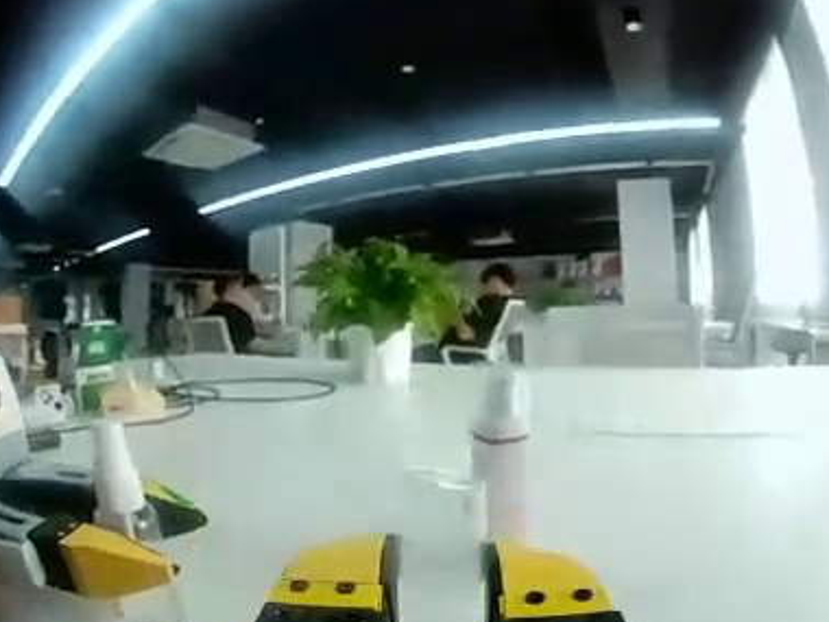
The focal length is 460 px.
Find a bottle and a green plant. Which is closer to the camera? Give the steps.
Bottle: pixel (505, 420), depth ~ 25.5 cm
Green plant: pixel (378, 284), depth ~ 92.8 cm
Depths: 25.5 < 92.8
Answer: bottle
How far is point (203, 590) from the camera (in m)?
0.20
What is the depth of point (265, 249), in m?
5.39
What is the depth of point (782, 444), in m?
0.42
